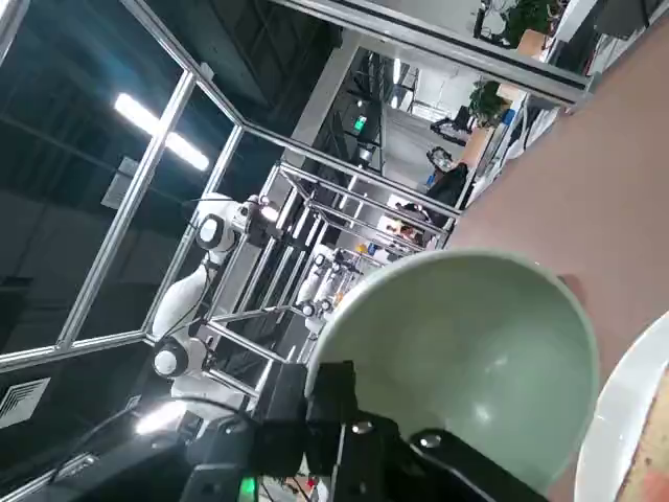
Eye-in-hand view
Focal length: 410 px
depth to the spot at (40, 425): 360.6 cm
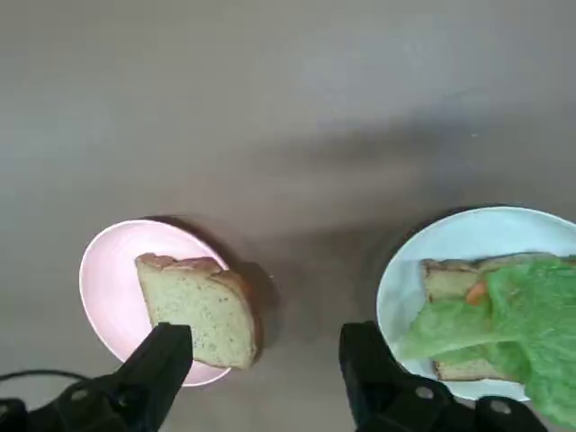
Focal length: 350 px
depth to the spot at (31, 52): 34.8 cm
